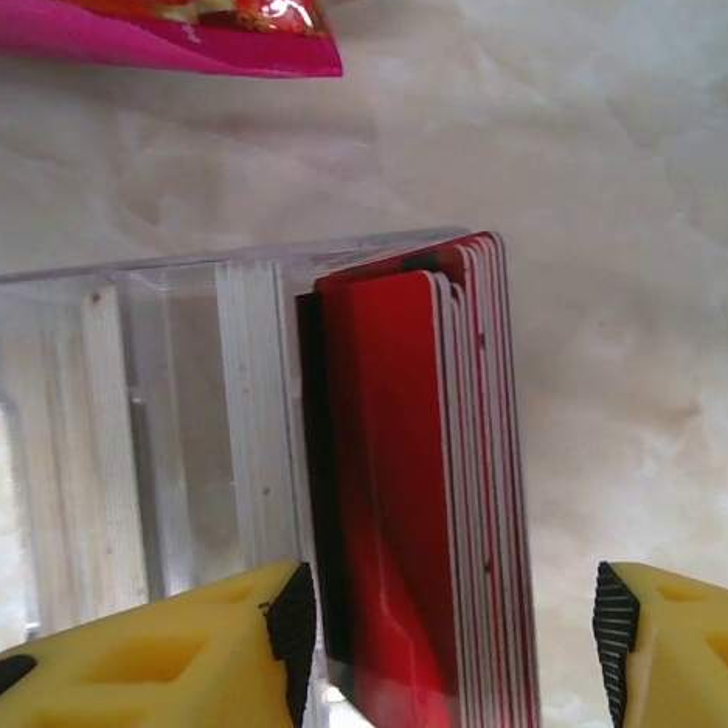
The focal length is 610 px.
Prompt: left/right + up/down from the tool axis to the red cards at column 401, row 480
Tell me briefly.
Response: It needs 0.9 centimetres to the left and 1.6 centimetres up.

